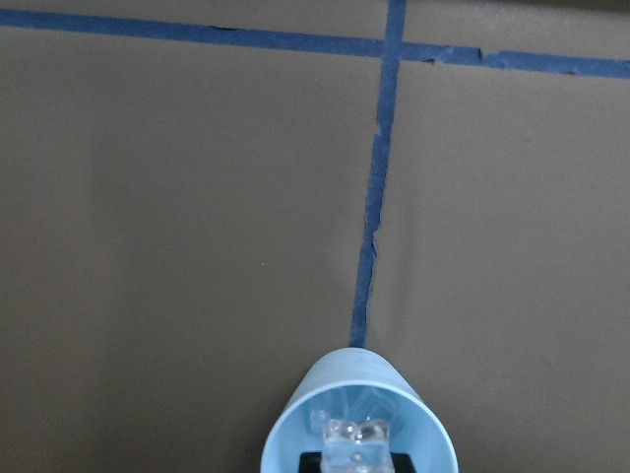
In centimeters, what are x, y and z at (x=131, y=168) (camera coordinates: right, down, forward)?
(-10.6, -3.9, 26.2)

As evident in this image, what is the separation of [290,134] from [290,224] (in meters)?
0.051

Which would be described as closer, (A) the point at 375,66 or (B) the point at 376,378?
(B) the point at 376,378

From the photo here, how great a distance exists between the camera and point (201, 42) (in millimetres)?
258

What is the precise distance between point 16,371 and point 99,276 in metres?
0.078

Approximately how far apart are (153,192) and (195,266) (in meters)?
0.049

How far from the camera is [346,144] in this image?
255 millimetres

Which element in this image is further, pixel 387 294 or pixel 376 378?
pixel 387 294

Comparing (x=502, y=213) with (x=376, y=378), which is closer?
(x=376, y=378)

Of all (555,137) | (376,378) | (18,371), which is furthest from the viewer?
(18,371)

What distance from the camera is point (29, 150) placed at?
265 mm

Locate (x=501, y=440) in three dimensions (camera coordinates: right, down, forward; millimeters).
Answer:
(105, 116, 257)

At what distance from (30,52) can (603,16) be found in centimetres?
32.3

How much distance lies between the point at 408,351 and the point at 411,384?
19 mm

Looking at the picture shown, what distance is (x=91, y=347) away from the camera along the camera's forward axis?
10.53 inches

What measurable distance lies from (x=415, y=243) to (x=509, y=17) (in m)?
0.134

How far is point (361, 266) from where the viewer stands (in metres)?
0.258

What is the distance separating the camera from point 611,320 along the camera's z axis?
252 millimetres

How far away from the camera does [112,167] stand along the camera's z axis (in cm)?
26.3

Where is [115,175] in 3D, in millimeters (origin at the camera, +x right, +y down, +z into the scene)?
(-116, -34, 263)

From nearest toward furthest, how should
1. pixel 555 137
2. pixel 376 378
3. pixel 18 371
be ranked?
1. pixel 376 378
2. pixel 555 137
3. pixel 18 371

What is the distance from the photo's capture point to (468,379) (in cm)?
25.7

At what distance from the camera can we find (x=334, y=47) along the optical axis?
254 millimetres
